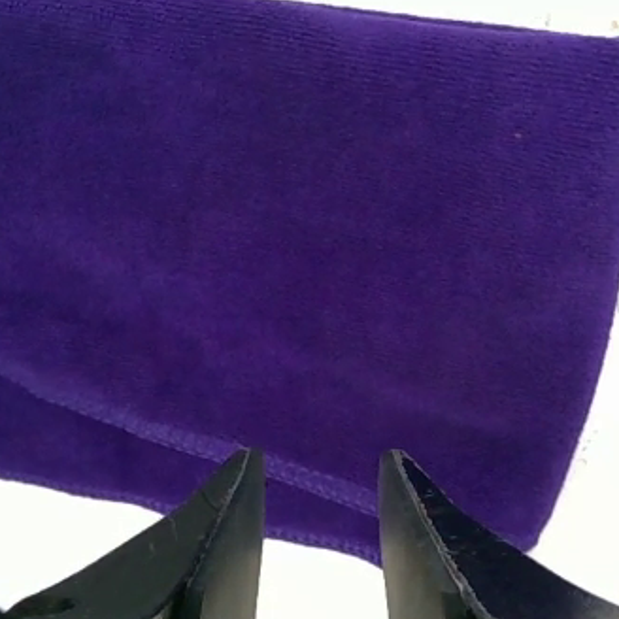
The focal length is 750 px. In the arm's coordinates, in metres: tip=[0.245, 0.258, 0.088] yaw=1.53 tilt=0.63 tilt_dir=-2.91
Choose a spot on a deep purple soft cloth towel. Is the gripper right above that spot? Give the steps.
Deep purple soft cloth towel: at (70, 234)
Spot straight below the gripper: (364, 387)
Error right in the picture: about -0.084 m
Error up in the picture: about 0.041 m
Picture right, in the arm's axes = (cos(yaw), sin(yaw)) = (cos(1.53), sin(1.53)) = (0.041, 0.999)
Picture up, in the arm's axes = (-sin(yaw), cos(yaw)) = (-0.999, 0.041)
Move = error right * picture right + error up * picture up = -0.084 * (0.041, 0.999) + 0.041 * (-0.999, 0.041) = (-0.044, -0.082) m
Target = tip + move = (0.245, 0.258) + (-0.044, -0.082) = (0.201, 0.176) m
Length of the move = sqrt((-0.044)^2 + (-0.082)^2) = 0.093 m
Lined up (within 0.02 m)? 0.093 >= 0.02, so no
